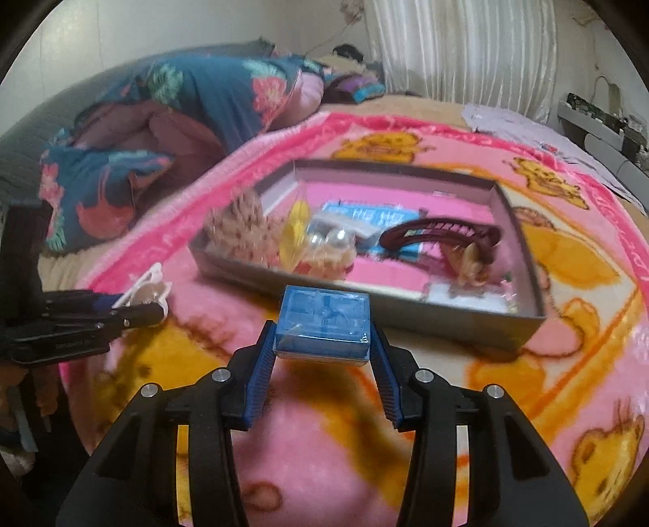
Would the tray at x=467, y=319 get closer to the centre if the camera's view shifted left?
no
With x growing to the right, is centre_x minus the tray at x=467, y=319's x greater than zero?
no
